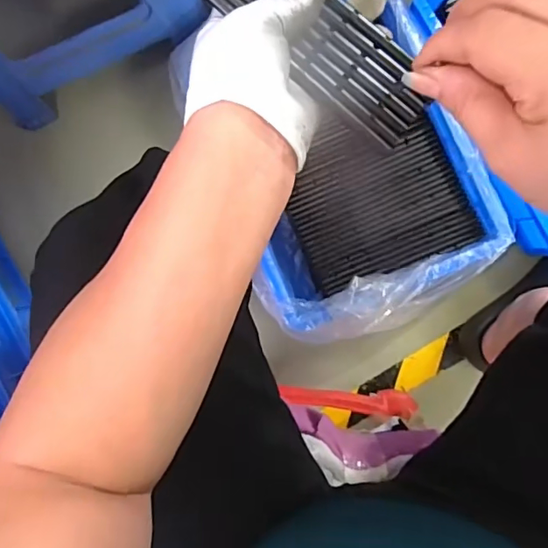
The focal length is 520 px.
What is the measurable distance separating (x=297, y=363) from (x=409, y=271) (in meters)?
0.25

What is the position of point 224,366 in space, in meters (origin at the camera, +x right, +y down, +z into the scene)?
(-0.040, 0.067, 0.404)

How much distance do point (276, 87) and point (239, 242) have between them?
81 mm

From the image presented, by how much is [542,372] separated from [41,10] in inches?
34.66

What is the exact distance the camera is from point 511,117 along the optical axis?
21.7 cm

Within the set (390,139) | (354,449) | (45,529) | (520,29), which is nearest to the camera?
(520,29)

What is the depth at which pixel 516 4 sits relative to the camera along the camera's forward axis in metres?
0.20

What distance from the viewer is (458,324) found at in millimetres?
789

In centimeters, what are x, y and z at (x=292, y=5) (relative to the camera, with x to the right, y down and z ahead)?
(0.9, -14.4, 26.3)

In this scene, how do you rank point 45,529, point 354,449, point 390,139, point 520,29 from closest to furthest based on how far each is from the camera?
point 520,29, point 45,529, point 390,139, point 354,449

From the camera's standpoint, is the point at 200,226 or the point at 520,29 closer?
the point at 520,29

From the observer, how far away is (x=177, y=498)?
0.38 m

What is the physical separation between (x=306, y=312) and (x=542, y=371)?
31.6 centimetres

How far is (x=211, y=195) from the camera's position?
9.50 inches

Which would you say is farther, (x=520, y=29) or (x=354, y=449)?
(x=354, y=449)

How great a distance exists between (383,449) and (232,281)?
35.7 cm

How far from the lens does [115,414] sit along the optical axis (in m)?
0.25

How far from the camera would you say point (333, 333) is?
67.8 centimetres

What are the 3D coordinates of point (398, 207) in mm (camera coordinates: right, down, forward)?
(165, -96, 708)

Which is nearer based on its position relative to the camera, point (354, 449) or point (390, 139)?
point (390, 139)

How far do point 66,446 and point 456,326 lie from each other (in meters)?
0.65

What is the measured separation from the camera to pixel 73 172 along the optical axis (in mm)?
769

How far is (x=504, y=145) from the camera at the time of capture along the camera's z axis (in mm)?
224
